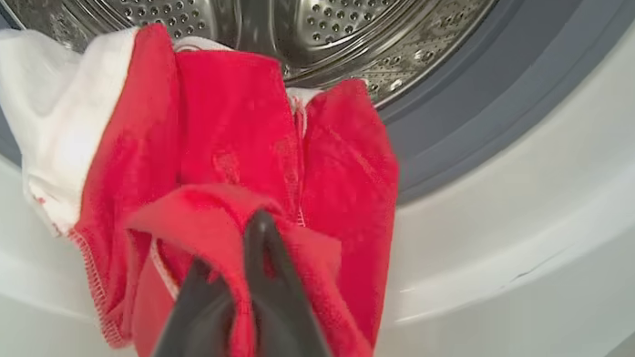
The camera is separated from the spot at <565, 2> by 7.2 inches.
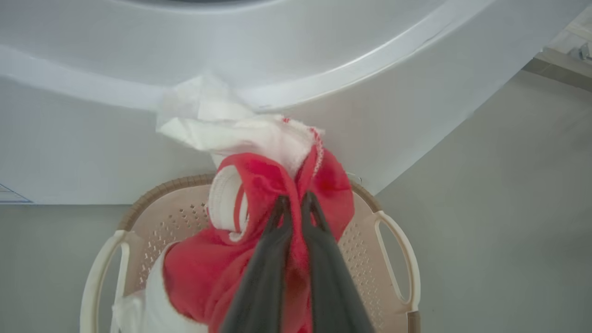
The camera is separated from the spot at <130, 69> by 6.0 inches.
